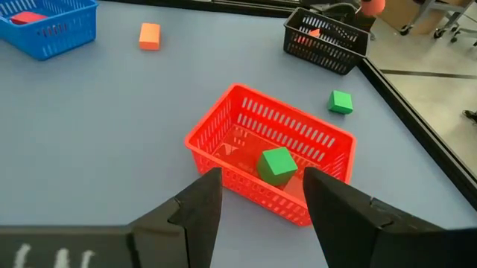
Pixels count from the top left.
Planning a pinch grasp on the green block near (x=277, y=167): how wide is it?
0.039 metres.
